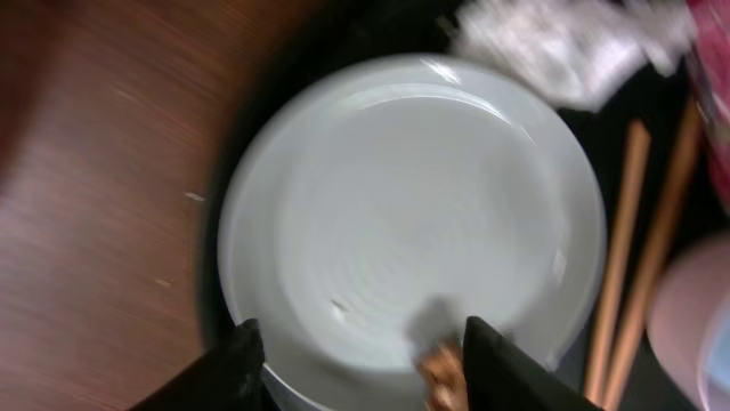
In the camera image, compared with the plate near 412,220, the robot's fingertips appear lower.
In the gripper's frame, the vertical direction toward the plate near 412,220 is down.
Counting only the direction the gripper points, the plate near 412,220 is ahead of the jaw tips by 10 centimeters.
